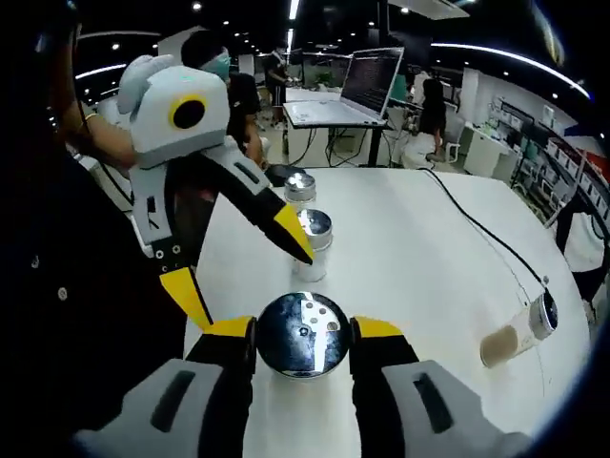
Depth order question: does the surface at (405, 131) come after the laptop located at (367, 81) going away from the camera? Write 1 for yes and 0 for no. 1
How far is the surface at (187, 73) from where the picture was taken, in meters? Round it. 0.08 m
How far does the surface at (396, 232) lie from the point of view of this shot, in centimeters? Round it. 33 cm
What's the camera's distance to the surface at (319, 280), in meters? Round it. 0.26 m
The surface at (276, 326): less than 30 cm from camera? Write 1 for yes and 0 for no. 1
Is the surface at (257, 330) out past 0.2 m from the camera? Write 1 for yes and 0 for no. 0
